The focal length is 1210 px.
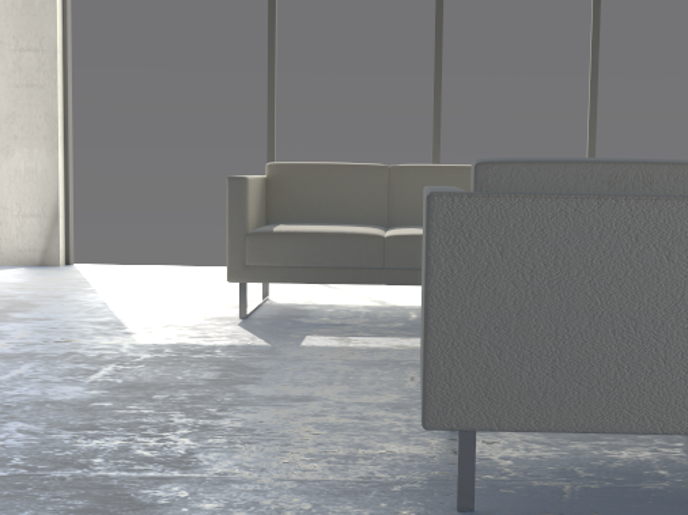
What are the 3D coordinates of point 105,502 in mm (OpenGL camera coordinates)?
(-449, -462, -2280)

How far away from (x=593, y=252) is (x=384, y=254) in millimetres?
2845

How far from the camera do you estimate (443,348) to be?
2.19 meters

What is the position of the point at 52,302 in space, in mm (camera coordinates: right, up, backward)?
(-1330, -207, -5570)

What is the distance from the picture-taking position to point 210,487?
2.39 m

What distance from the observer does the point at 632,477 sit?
2.48 metres

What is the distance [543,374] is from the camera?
2185 millimetres

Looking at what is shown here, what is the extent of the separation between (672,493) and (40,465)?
131 cm

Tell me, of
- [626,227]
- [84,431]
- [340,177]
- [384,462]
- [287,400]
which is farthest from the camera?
[340,177]

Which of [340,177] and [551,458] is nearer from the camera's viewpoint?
[551,458]

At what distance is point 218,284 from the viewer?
650 centimetres

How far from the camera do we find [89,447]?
2.72m

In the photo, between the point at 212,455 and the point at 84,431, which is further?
the point at 84,431

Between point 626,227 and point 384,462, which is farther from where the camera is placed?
point 384,462

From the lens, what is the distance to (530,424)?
2192 millimetres

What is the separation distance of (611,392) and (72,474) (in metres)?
1.10

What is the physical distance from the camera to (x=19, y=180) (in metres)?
7.48

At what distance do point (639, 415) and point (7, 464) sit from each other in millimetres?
1317

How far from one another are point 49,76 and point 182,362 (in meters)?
3.99

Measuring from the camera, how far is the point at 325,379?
11.9 ft

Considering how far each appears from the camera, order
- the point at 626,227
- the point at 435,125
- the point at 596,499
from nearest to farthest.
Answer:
the point at 626,227, the point at 596,499, the point at 435,125

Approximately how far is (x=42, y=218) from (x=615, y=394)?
19.1 feet

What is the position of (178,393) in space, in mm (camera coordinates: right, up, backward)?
(-460, -381, -3380)
